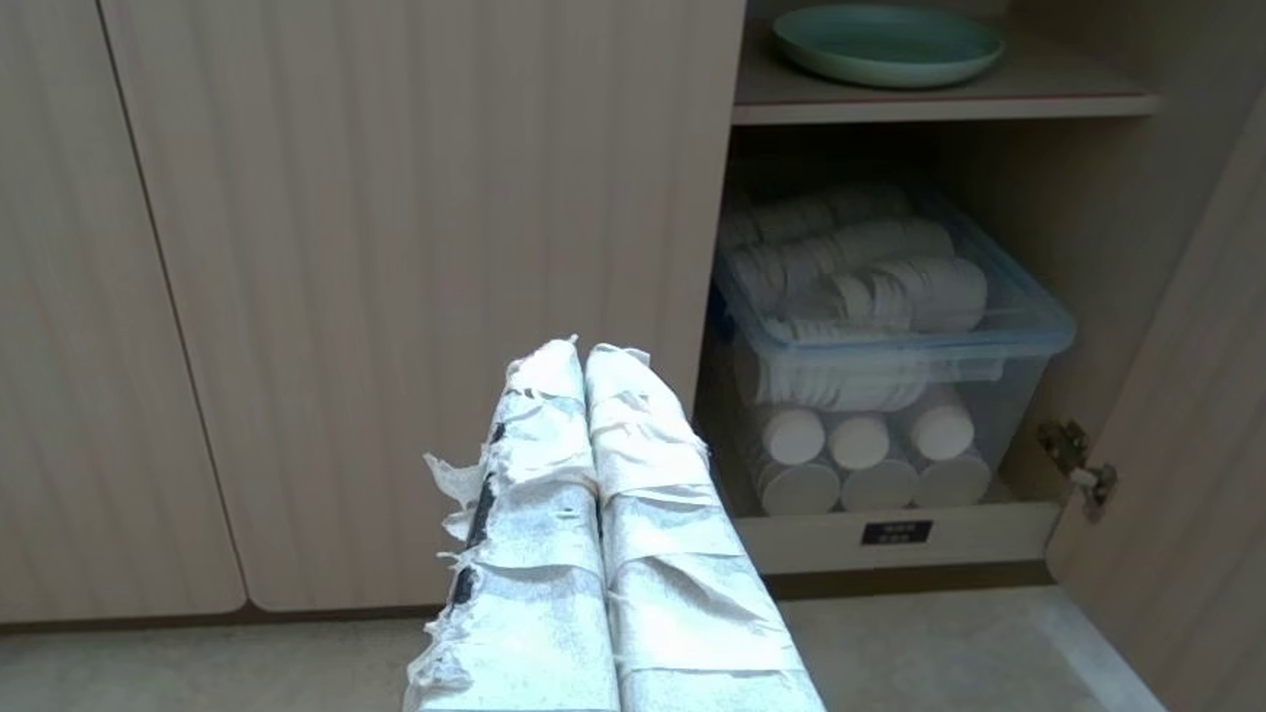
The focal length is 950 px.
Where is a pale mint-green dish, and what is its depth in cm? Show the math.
Location: (872, 29)
Endpoints: (779, 46), (1003, 46)
Size in the image = 1003 − 779 = 224 px
Physical size ≈ 20.2 cm
Distance = focal length × physical size / size in the image = 950 × 20.2 / 224 = 85.7 cm
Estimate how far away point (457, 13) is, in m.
0.616
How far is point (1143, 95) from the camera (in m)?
0.800
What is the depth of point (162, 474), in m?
0.840
